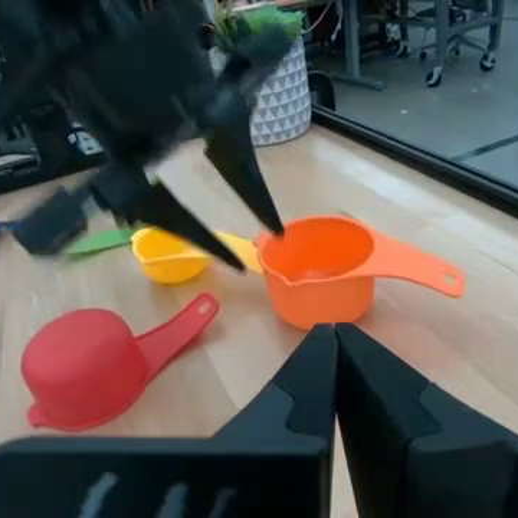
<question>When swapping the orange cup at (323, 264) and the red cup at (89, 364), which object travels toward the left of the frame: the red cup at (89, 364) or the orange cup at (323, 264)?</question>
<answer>The orange cup.</answer>
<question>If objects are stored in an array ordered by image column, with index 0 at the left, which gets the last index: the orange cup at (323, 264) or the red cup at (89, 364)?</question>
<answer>The orange cup.</answer>
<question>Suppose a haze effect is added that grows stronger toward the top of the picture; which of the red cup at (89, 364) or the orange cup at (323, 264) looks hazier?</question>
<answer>The orange cup.</answer>
